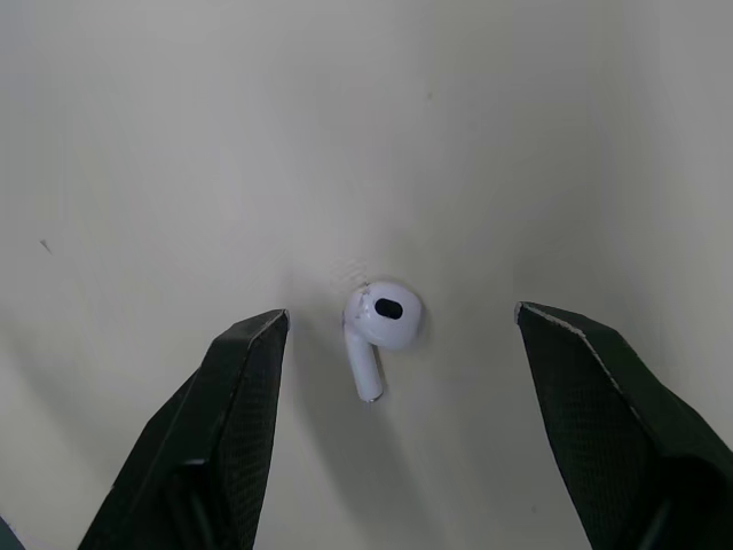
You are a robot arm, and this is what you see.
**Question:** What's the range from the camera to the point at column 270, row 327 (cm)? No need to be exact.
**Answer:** 9 cm, roughly.

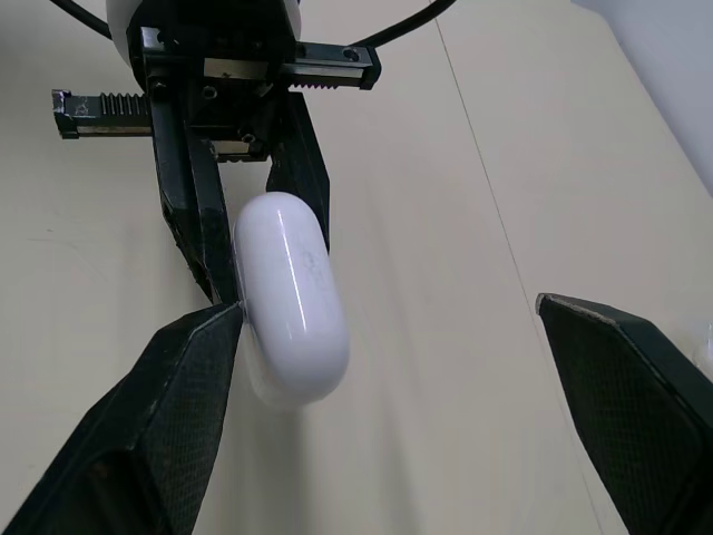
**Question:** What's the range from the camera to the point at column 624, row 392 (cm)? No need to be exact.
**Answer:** 7 cm, roughly.

